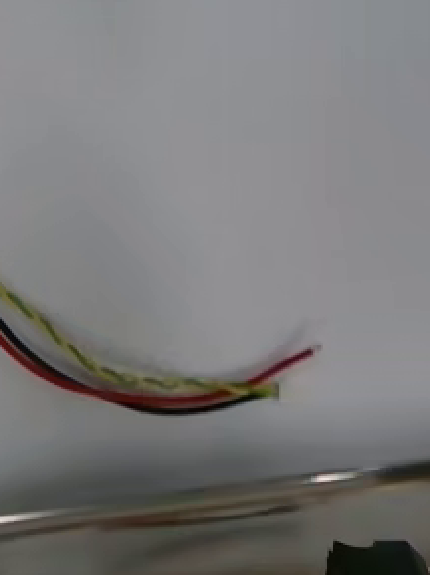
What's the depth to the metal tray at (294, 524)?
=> Estimated at 20.8 centimetres.
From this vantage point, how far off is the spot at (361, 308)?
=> Around 19.2 centimetres.
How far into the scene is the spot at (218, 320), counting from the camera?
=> Its depth is about 19.2 centimetres.
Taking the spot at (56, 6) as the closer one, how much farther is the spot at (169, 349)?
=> 3.9 centimetres.
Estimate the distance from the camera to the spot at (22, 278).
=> Roughly 18.5 centimetres.
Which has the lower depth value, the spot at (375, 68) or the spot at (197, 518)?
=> Should be the spot at (375, 68).
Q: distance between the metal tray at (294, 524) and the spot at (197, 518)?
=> roughly 2.5 centimetres
